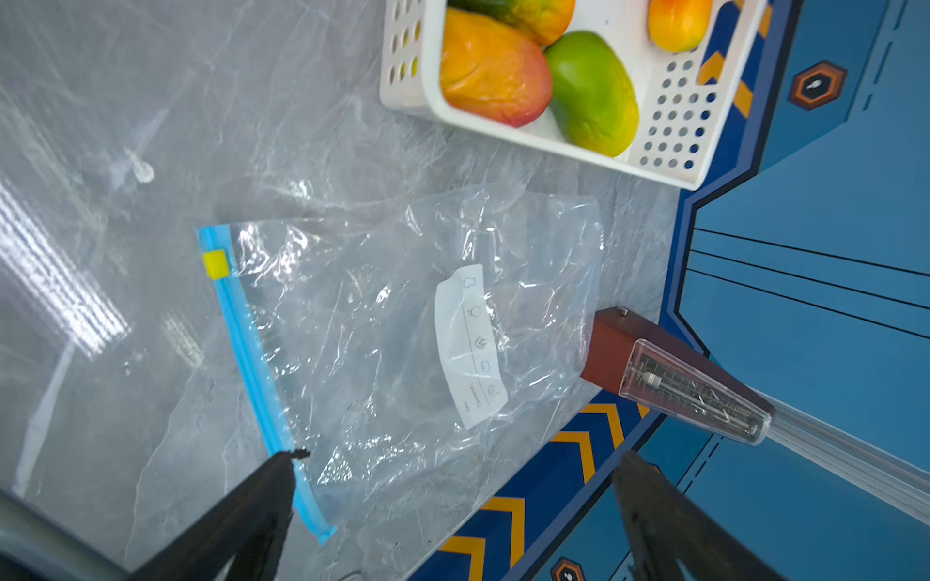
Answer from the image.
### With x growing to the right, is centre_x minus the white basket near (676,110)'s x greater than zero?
No

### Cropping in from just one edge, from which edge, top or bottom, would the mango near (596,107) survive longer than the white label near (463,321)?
Bottom

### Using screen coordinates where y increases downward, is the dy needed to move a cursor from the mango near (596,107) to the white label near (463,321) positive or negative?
Positive

